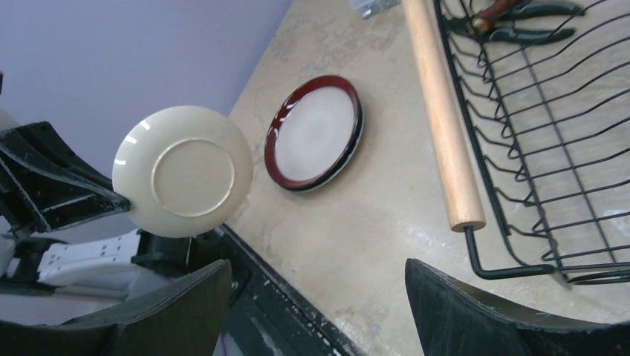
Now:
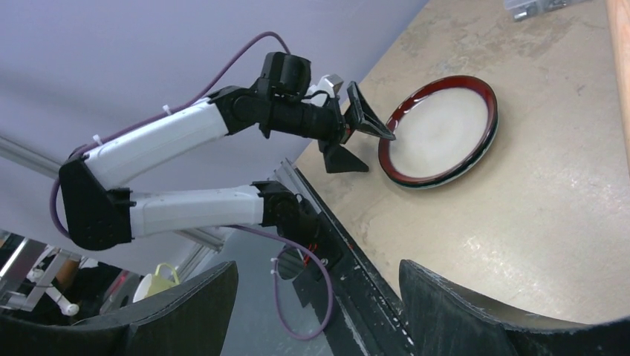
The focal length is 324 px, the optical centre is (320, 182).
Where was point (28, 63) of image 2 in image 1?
out of view
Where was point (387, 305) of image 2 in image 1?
[300, 312]
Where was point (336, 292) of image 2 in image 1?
[251, 313]
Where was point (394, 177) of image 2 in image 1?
[284, 184]
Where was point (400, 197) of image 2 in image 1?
[294, 203]
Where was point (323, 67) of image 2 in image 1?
[197, 85]
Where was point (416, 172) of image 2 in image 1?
[303, 175]
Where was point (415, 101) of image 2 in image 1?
[289, 108]
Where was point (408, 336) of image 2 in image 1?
[323, 337]
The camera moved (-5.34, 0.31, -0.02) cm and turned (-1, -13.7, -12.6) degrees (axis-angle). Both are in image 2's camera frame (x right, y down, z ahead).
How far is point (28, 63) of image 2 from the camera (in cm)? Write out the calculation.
Same point in image 1: out of view, so can't triangulate
Estimated depth: about 59.5 cm
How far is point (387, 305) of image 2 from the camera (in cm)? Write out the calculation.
Same point in image 1: (300, 312)
Lens distortion: small
Without the rotation = (300, 312) rotated by (1, 13.7, 12.6) degrees = (350, 307)
Disparity in x = 350 - 387 = -37 px
Pixels from centre = 350 - 320 = 30 px
Depth = (focal length * move right - pixels from centre * move ahead) / disparity = (324 * (-5.34) - 30 * (-0.02)) / (-37) = (-1730.16 - (-0.6)) / (-37) = -1729.56 / (-37) = 46.7 cm
